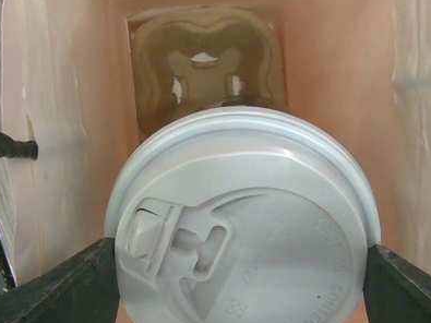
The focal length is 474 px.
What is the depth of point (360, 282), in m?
0.14
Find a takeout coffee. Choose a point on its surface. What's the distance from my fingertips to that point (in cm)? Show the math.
Where the fingertips would meet: pixel (242, 251), depth ≈ 14.9 cm
Takeout coffee: pixel (242, 231), depth ≈ 13.8 cm
Forward = object depth − fingertip depth = 13.8 − 14.9 = -1.1 cm
Right of the fingertips ≈ 0.0 cm
Down from the fingertips ≈ -0.7 cm
Total distance = √(forward² + right² + down²) = √((-1.1)² + 0.0² + (-0.7)²) = 1.3 cm
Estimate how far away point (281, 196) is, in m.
0.13
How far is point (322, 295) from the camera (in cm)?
14.5
